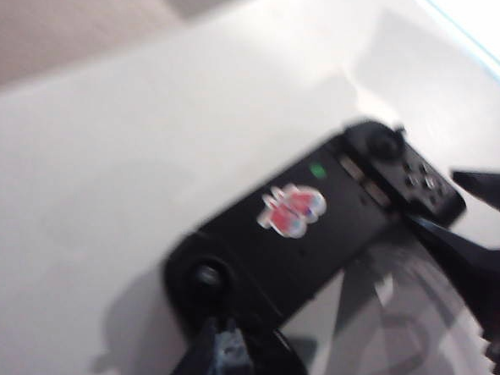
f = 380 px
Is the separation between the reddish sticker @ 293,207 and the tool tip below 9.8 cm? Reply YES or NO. NO
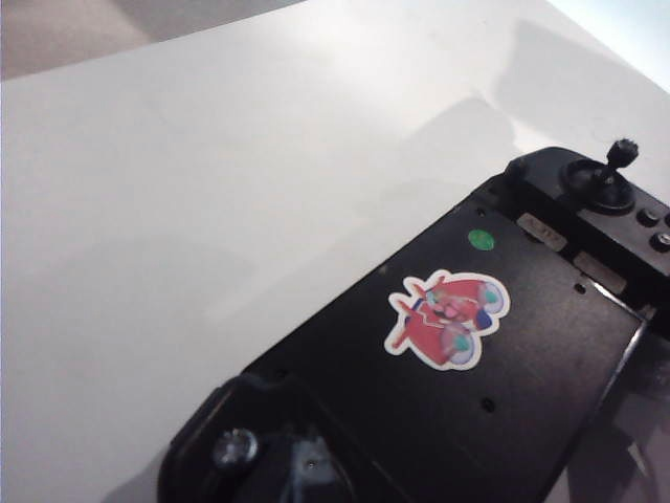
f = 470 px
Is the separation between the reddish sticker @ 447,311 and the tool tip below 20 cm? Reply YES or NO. YES
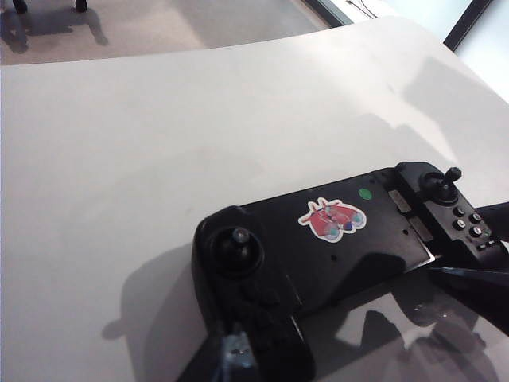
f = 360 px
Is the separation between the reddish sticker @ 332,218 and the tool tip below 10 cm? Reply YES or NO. NO
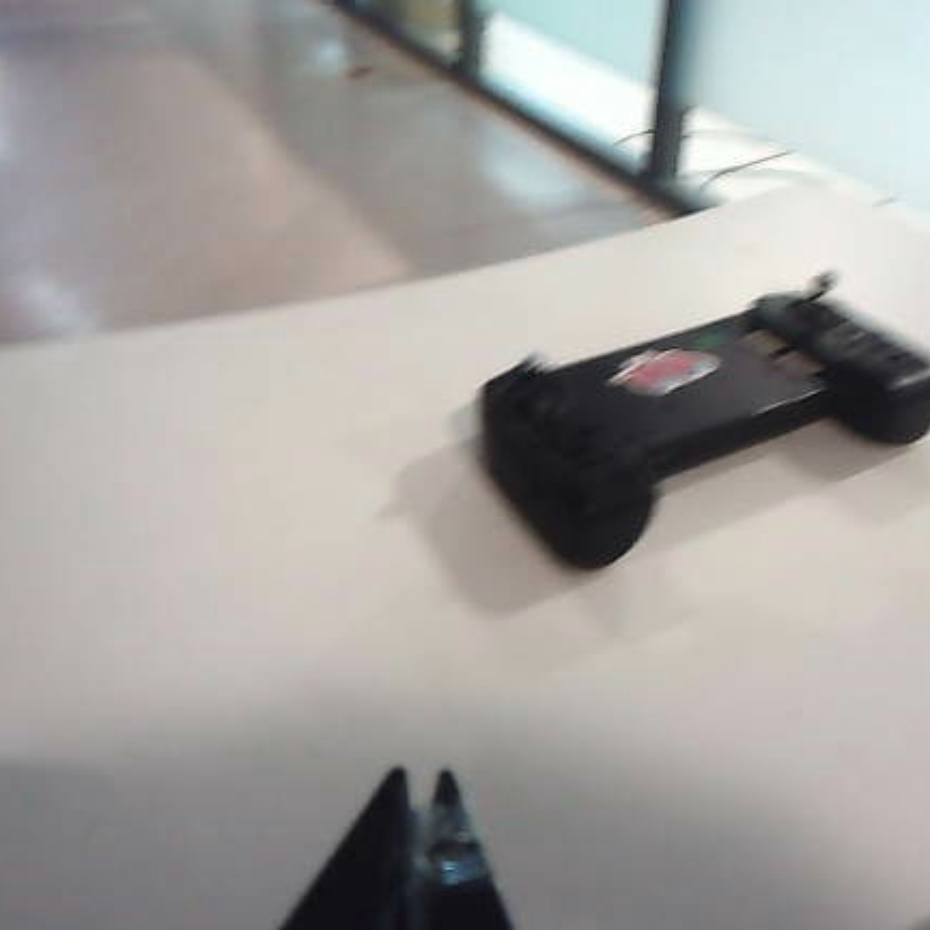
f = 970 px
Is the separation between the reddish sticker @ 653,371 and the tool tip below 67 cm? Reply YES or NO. YES
